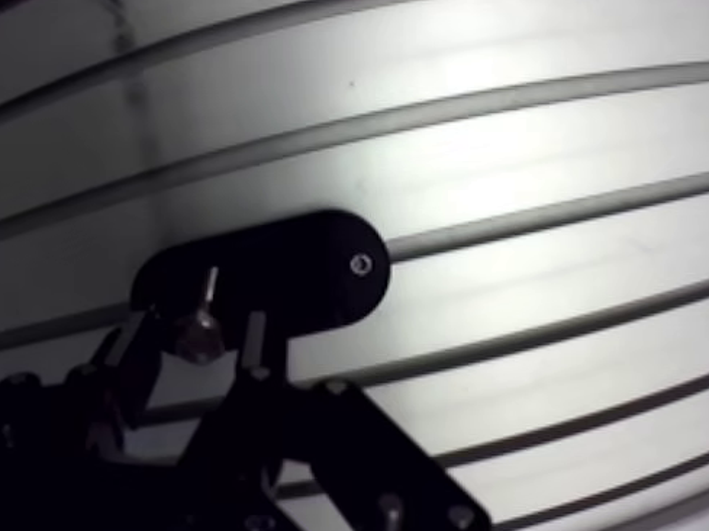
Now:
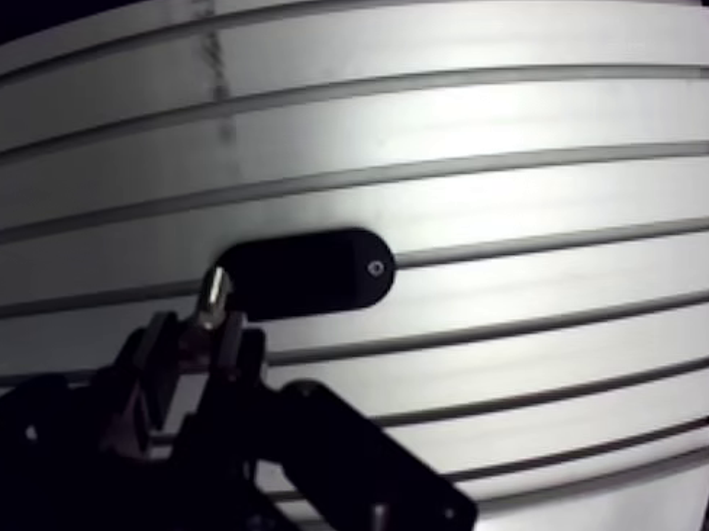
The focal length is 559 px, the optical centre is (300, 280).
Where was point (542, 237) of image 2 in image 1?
[593, 198]
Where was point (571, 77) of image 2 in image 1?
out of view
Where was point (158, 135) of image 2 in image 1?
[52, 113]
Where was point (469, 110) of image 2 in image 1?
[473, 28]
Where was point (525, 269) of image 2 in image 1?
[575, 244]
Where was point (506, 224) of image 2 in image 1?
[543, 183]
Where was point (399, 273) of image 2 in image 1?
[397, 268]
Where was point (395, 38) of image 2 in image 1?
out of view
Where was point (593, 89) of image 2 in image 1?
out of view
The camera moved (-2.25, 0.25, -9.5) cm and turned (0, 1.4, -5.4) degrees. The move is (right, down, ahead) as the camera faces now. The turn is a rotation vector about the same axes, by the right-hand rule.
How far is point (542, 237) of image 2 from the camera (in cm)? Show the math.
Match in image 1: (593, 198)
Lens distortion: too large to triangulate
Depth: about 31.1 cm
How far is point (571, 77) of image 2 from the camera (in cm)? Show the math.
Match in image 1: out of view, so can't triangulate
Depth: about 28.7 cm
